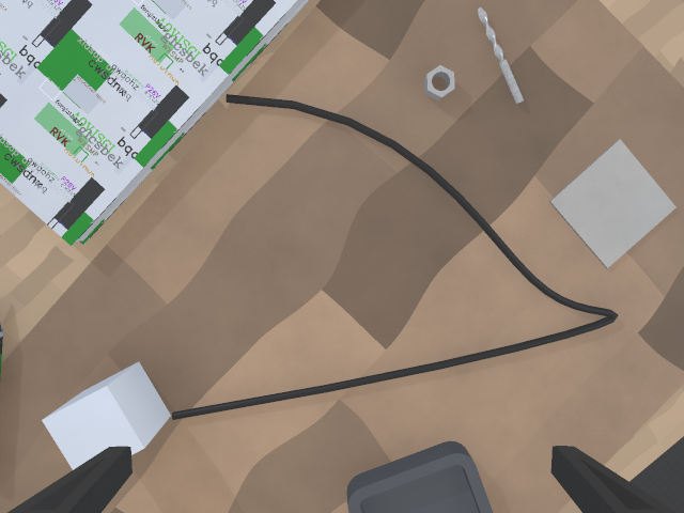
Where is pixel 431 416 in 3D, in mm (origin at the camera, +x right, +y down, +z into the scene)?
(57, 103, 284)

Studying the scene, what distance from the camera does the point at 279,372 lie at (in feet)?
0.914

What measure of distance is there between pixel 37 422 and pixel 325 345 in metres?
0.187

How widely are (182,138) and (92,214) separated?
68mm

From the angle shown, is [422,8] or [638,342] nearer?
[422,8]

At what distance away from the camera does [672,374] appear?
0.286 meters

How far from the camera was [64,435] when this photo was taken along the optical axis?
0.238m

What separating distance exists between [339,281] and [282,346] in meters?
0.055

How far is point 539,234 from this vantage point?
27.6 cm

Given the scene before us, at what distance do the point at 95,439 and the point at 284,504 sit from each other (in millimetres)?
124

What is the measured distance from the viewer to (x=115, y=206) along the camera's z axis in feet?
0.875

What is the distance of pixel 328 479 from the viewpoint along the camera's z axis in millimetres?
286

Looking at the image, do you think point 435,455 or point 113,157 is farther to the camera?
point 435,455

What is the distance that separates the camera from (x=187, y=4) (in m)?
0.246

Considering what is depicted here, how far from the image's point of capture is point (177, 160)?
26.6cm

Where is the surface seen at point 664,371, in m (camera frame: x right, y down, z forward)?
(0.209, 0.074, 0.286)
